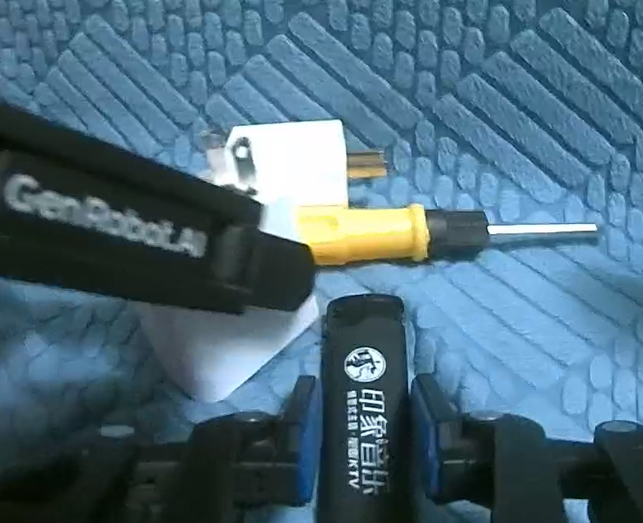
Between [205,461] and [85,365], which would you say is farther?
[85,365]

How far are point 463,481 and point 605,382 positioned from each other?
104 mm

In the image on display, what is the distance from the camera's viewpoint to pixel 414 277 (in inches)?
8.32

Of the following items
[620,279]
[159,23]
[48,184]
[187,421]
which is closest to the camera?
[48,184]

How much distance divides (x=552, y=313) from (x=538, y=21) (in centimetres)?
10.4

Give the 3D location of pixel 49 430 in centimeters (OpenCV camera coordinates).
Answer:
(-8.5, 5.2, 17.2)

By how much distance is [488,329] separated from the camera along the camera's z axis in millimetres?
195

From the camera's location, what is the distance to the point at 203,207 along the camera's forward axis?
3.38 inches

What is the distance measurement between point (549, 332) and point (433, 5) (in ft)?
0.400

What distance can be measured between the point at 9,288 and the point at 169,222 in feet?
0.544

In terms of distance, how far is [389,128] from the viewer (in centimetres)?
23.9

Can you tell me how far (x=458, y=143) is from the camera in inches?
9.20

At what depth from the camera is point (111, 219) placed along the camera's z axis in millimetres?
73

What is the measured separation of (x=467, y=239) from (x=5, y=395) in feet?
0.552

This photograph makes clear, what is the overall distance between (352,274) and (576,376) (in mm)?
83

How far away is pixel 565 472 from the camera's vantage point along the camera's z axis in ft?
0.269

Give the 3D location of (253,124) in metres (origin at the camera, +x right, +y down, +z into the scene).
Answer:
(-0.029, -0.057, 0.251)

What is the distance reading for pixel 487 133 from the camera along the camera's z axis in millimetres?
227

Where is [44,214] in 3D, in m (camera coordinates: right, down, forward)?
(-0.032, -0.005, 0.065)

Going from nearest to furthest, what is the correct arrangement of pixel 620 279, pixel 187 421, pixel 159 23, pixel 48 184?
1. pixel 48 184
2. pixel 187 421
3. pixel 620 279
4. pixel 159 23

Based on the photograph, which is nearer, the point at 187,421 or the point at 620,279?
the point at 187,421

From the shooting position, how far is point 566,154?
22.1 centimetres

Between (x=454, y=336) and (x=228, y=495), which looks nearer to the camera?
(x=228, y=495)
